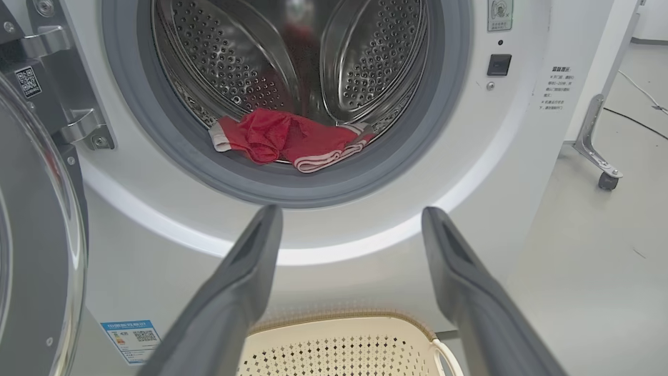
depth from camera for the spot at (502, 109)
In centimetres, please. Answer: About 35.1cm from the camera.
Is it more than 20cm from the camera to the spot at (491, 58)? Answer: Yes
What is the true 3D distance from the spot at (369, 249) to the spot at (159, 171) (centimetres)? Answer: roughly 24.9cm
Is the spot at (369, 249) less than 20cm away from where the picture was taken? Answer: No
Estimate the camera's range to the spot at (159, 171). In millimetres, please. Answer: Depth: 367mm.
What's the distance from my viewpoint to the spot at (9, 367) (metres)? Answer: Approximately 0.231m.
